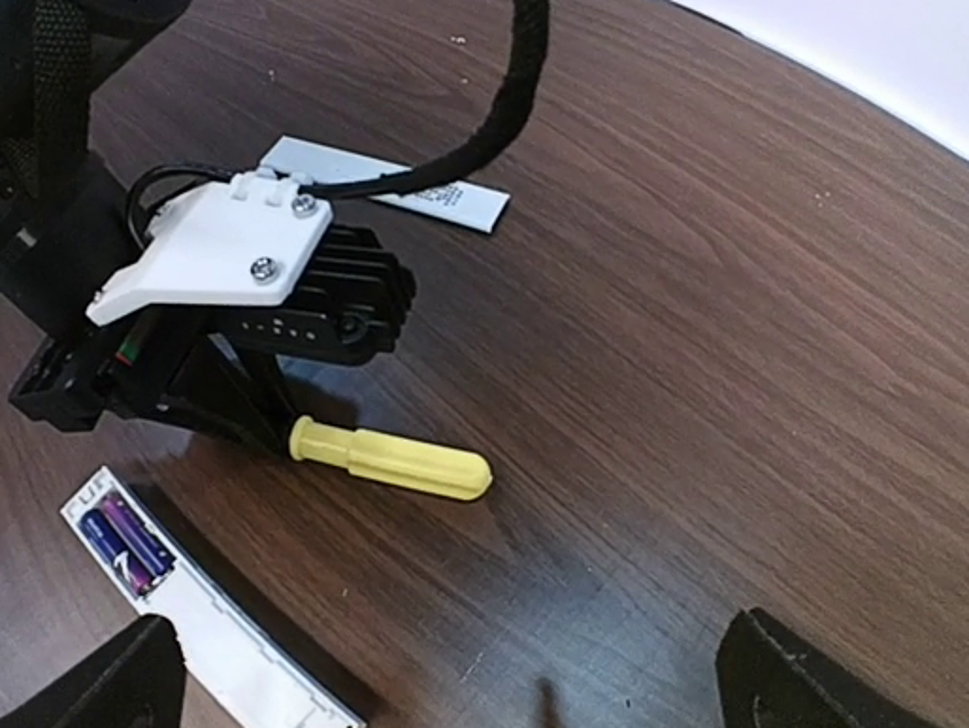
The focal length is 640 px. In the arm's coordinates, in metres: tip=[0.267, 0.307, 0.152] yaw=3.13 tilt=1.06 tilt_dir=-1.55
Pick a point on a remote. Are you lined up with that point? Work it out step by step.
Remote: pixel (208, 625)
Where the gripper would land if it went straight down: (479, 699)
Offset right in the image ≈ -0.096 m
Offset up in the image ≈ 0.022 m
Image right, in the arm's axes = (cos(yaw), sin(yaw)) = (cos(3.13), sin(3.13)) = (-1.000, 0.012)
Image up, in the arm's axes = (-sin(yaw), cos(yaw)) = (-0.012, -1.000)
Move = offset right × image right + offset up × image up = -0.096 × (-1.000, 0.012) + 0.022 × (-0.012, -1.000) = (0.096, -0.023) m
Goal = tip + move = (0.267, 0.307) + (0.096, -0.023) = (0.363, 0.284) m
Length of the move = √(0.096² + (-0.023)²) = 0.099 m
Lined up (within 0.02 m)? 0.099 ≥ 0.02, so no
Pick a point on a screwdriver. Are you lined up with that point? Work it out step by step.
Screwdriver: pixel (393, 459)
Where the gripper would land if it went straight down: (479, 699)
Offset right in the image ≈ -0.030 m
Offset up in the image ≈ 0.092 m
Image right, in the arm's axes = (cos(yaw), sin(yaw)) = (cos(3.13), sin(3.13)) = (-1.000, 0.012)
Image up, in the arm's axes = (-sin(yaw), cos(yaw)) = (-0.012, -1.000)
Move = offset right × image right + offset up × image up = -0.030 × (-1.000, 0.012) + 0.092 × (-0.012, -1.000) = (0.029, -0.092) m
Goal = tip + move = (0.267, 0.307) + (0.029, -0.092) = (0.296, 0.215) m
Length of the move = √(0.029² + (-0.092)²) = 0.096 m
Lined up (within 0.02 m)? 0.096 ≥ 0.02, so no
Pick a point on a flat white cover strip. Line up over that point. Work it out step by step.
Flat white cover strip: pixel (466, 204)
Where the gripper would land if it went straight down: (479, 699)
Offset right in the image ≈ 0.003 m
Offset up in the image ≈ 0.239 m
Image right, in the arm's axes = (cos(yaw), sin(yaw)) = (cos(3.13), sin(3.13)) = (-1.000, 0.012)
Image up, in the arm's axes = (-sin(yaw), cos(yaw)) = (-0.012, -1.000)
Move = offset right × image right + offset up × image up = 0.003 × (-1.000, 0.012) + 0.239 × (-0.012, -1.000) = (-0.006, -0.239) m
Goal = tip + move = (0.267, 0.307) + (-0.006, -0.239) = (0.261, 0.068) m
Length of the move = √((-0.006)² + (-0.239)²) = 0.239 m
Lined up before the move (within 0.02 m)? 0.239 ≥ 0.02, so no
